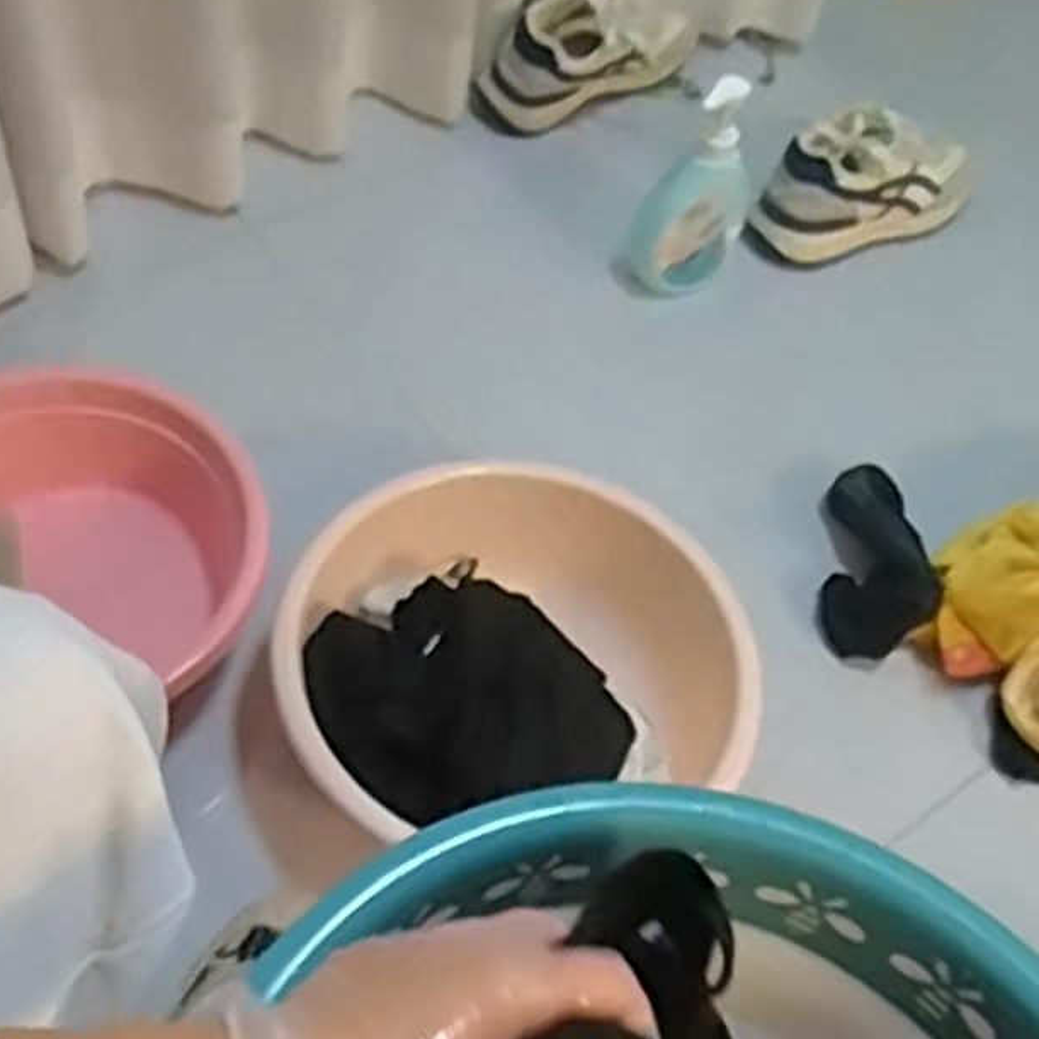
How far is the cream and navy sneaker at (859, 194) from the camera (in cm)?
124.5
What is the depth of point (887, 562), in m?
1.000
